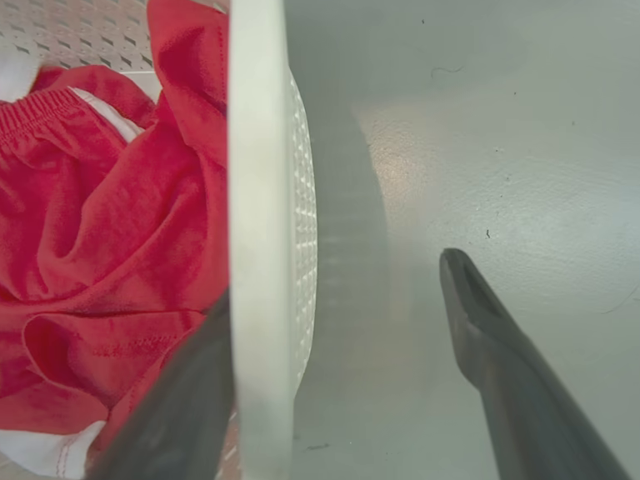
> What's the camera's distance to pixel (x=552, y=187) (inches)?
around 8.3 inches
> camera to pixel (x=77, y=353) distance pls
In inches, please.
around 7.4 inches
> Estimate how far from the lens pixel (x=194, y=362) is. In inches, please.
around 3.2 inches
